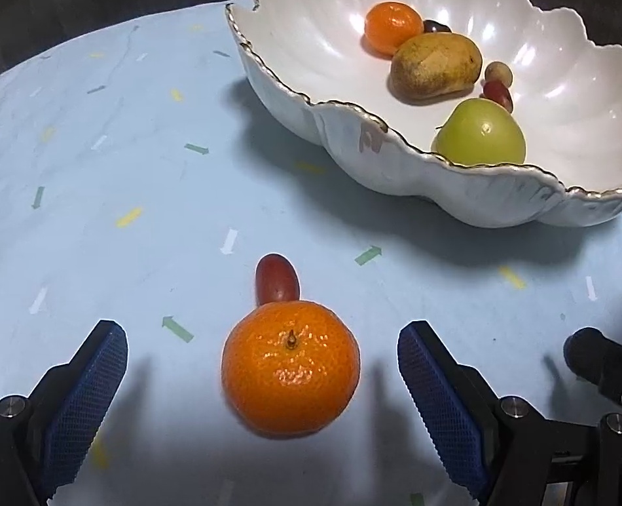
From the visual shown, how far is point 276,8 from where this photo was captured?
0.234m

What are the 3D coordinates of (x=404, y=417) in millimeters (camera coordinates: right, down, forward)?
(36, 61, 139)

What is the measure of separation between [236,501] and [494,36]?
0.361 m

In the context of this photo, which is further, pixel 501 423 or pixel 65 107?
pixel 65 107

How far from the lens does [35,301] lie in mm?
152

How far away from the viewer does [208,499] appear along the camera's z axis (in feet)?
0.386

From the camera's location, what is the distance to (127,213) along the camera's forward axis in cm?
18.7

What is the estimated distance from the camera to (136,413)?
0.435ft

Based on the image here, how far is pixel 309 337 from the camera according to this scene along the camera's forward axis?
12.2 cm

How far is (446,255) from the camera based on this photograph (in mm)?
183

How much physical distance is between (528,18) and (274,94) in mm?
260

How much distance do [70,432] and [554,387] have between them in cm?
17.4

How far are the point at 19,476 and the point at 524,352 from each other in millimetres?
177

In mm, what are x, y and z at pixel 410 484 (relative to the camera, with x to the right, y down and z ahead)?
(38, 83, 124)

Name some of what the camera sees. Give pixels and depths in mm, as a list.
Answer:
- tangerine (290, 369): 116 mm
- red grape (277, 278): 159 mm
- light blue cloth (57, 192): 192 mm

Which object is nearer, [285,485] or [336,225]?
[285,485]

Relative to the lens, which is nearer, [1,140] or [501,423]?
[501,423]

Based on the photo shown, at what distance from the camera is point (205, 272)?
172 millimetres
